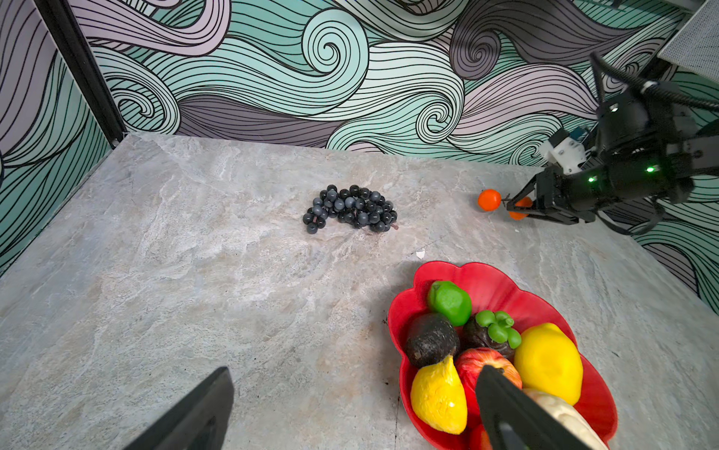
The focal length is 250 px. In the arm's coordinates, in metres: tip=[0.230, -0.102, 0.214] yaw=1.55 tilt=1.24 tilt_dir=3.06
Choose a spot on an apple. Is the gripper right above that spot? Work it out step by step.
Apple: pixel (475, 358)
Where the gripper would land: (314, 449)
Offset right in the image ≈ 0.160 m
Offset up in the image ≈ 0.065 m
Image right, in the arm's axes = (cos(yaw), sin(yaw)) = (cos(1.55), sin(1.55)) = (0.021, 1.000)
Image up, in the arm's axes = (-sin(yaw), cos(yaw)) = (-1.000, 0.021)
Move = offset right × image right + offset up × image up = 0.160 × (0.021, 1.000) + 0.065 × (-1.000, 0.021) = (-0.062, 0.161) m
New position = tip + move = (0.230, -0.102) + (-0.062, 0.161) = (0.168, 0.059) m
Length of the move = √((-0.062)² + 0.161²) = 0.173 m
Lined up (within 0.02 m)? 0.173 ≥ 0.02, so no
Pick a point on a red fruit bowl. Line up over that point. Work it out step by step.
Red fruit bowl: pixel (495, 294)
Where the gripper would land: (314, 449)
Offset right in the image ≈ 0.248 m
Offset up in the image ≈ 0.164 m
Image right, in the arm's axes = (cos(yaw), sin(yaw)) = (cos(1.55), sin(1.55)) = (0.021, 1.000)
Image up, in the arm's axes = (-sin(yaw), cos(yaw)) = (-1.000, 0.021)
Move = offset right × image right + offset up × image up = 0.248 × (0.021, 1.000) + 0.164 × (-1.000, 0.021) = (-0.159, 0.251) m
New position = tip + move = (0.230, -0.102) + (-0.159, 0.251) = (0.071, 0.149) m
Length of the move = √((-0.159)² + 0.251²) = 0.297 m
Lined up before moving (within 0.02 m)? 0.297 ≥ 0.02, so no
